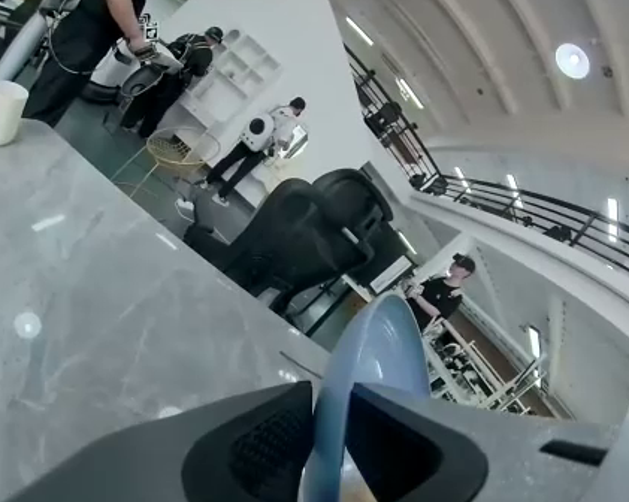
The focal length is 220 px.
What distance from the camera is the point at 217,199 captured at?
2.88 metres

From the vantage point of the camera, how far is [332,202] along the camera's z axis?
69.8 centimetres

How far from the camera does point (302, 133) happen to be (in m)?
3.19

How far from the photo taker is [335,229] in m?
0.74

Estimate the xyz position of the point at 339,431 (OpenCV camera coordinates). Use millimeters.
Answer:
(10, 81, 83)

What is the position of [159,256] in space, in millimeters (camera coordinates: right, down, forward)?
(-305, 5, 400)

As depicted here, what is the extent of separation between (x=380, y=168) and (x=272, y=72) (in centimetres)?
292.2

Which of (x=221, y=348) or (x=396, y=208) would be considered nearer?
(x=221, y=348)

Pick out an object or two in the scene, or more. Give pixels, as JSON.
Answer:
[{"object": "plate", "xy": [381, 348]}]

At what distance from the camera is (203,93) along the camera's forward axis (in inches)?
105.27

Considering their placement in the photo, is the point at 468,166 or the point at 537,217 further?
the point at 468,166

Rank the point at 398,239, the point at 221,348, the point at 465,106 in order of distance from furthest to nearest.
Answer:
the point at 465,106 > the point at 398,239 > the point at 221,348

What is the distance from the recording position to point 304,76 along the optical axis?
9.315 ft

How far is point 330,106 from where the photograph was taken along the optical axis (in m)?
3.10

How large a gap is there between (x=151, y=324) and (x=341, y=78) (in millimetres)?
3807

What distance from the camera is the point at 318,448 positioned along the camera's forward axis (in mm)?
85

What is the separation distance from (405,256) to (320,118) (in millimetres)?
2584

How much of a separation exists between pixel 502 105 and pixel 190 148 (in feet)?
20.56
